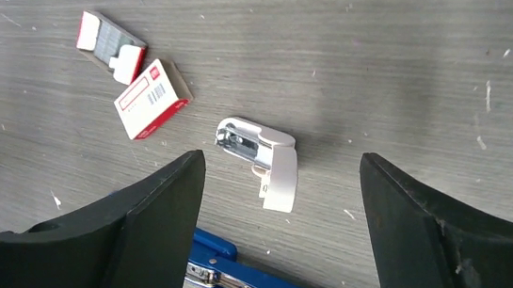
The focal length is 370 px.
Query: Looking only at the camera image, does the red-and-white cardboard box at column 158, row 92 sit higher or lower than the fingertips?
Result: The red-and-white cardboard box at column 158, row 92 is higher in the camera image.
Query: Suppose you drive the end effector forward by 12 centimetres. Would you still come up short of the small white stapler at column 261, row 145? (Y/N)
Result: N
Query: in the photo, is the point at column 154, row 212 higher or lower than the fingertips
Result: In the photo, the point at column 154, row 212 appears lower than the fingertips.
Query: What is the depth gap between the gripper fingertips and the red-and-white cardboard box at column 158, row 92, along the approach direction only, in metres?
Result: About 0.120 metres, forward only.
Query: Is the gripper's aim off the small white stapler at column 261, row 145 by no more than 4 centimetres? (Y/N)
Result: N
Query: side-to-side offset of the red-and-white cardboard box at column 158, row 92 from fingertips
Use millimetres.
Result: Close to 99 millimetres left.
